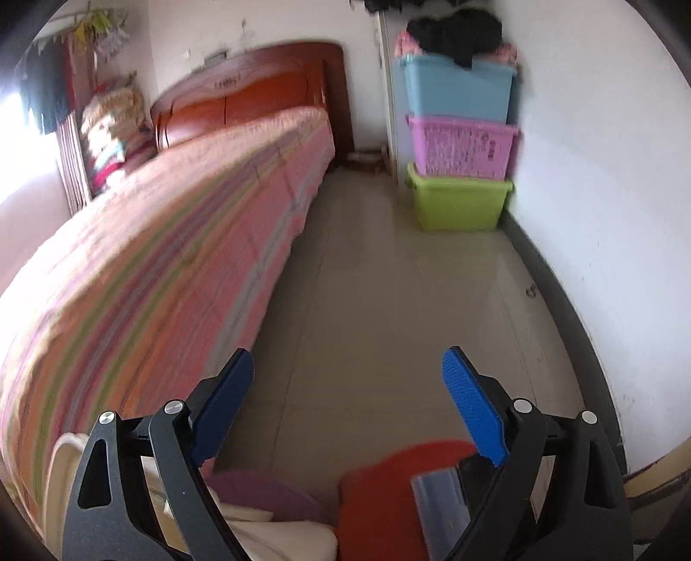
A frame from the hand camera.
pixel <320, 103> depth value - 1427 millimeters.
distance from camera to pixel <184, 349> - 344 millimeters.
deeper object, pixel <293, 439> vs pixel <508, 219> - Pixel <508, 219>.
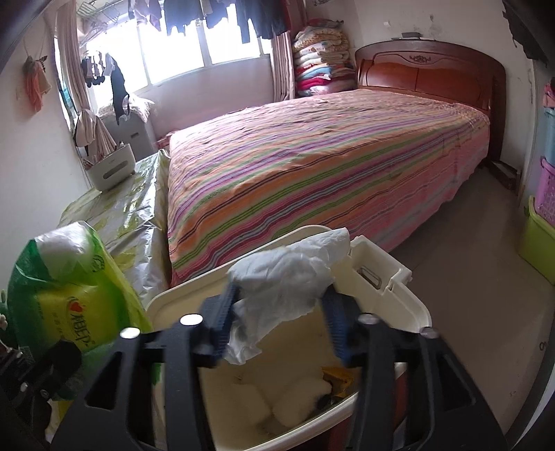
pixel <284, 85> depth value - 2356 millimeters.
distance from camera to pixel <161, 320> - 173 millimeters.
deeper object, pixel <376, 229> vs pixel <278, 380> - Pixel <376, 229>.
